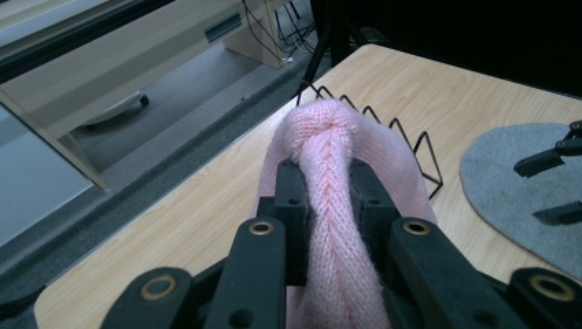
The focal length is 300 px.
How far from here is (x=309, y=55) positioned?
72.05 inches

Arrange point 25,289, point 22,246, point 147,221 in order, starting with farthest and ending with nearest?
point 22,246 > point 25,289 > point 147,221

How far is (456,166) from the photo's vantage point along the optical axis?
44.4 centimetres

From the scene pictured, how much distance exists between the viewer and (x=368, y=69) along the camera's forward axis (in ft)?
2.11

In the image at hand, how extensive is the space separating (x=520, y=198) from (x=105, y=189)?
1517mm

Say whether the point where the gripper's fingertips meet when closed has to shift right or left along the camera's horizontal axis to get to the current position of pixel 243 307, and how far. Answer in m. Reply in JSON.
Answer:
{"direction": "left", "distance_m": 0.018}

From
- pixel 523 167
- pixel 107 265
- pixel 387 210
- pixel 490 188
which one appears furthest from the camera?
pixel 107 265

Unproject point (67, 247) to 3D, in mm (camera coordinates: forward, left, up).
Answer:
(1209, 916, -340)

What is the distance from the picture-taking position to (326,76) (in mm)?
654

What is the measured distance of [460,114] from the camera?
1.674 ft

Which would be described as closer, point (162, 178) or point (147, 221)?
point (147, 221)

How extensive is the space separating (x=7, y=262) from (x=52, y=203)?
0.28 metres

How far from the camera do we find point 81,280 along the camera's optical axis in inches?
16.93

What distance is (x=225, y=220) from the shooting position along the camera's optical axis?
45.3cm

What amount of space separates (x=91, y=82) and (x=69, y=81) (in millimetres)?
71

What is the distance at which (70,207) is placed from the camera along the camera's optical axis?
4.206 ft

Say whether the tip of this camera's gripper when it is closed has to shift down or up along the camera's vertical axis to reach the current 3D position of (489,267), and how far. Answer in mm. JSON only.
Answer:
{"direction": "down", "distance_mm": 114}

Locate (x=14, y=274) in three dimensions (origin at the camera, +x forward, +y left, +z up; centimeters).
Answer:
(117.2, 109.6, -43.7)

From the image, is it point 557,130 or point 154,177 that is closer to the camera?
point 557,130

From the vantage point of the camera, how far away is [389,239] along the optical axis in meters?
0.07

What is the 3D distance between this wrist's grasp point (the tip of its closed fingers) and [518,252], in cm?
36.4

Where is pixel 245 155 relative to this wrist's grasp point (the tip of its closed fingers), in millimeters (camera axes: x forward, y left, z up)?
(423, 93, 24)

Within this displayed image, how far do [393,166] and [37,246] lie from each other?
62.49 inches

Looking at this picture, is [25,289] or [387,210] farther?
[25,289]

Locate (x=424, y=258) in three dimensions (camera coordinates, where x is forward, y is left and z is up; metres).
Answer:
(0.061, -0.027, -0.019)

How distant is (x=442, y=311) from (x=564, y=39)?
1.47 metres

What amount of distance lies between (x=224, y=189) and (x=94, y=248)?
98.3 cm
